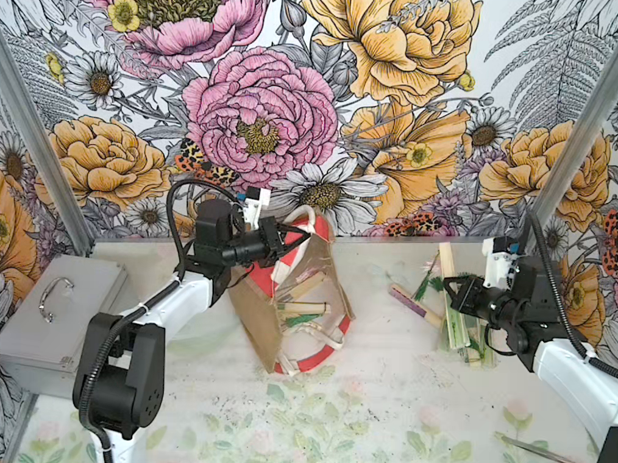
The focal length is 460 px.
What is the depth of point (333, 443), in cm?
89.2
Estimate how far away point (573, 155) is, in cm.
104.5
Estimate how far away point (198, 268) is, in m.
0.752
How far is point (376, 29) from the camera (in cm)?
87.8
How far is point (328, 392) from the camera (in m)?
0.953
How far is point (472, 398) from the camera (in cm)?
95.3
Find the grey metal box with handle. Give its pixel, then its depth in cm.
(39, 346), 85.9 cm
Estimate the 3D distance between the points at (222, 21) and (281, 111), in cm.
20.9
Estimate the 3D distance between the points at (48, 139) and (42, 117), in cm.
5.0
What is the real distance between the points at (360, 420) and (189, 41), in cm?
81.0
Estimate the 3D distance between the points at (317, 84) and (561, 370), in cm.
69.8
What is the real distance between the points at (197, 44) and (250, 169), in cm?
29.6
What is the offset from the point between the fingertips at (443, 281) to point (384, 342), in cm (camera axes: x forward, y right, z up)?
16.0, -8.0, -13.7
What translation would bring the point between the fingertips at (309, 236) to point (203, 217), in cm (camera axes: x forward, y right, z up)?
-13.8, -17.7, 1.6
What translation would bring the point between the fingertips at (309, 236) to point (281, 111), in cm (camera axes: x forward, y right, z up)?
11.1, -5.5, 28.1
